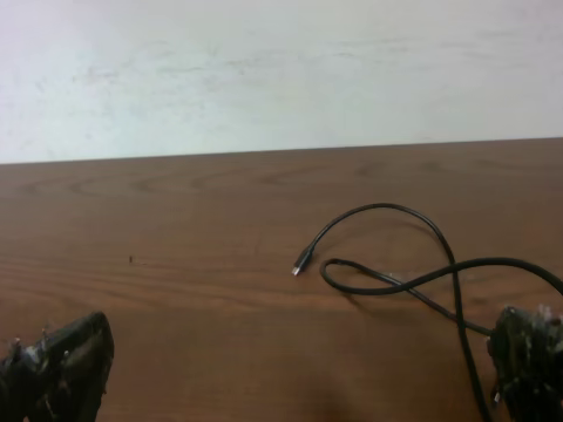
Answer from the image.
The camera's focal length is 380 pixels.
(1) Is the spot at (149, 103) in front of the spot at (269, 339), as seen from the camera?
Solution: no
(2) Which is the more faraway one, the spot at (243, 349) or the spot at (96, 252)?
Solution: the spot at (96, 252)
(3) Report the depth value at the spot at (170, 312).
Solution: 34.6 centimeters
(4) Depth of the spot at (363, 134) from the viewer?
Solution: 59.4 centimeters
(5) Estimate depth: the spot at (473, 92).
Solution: 54.0 centimeters
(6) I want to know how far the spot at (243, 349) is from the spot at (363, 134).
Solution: 40.5 centimeters
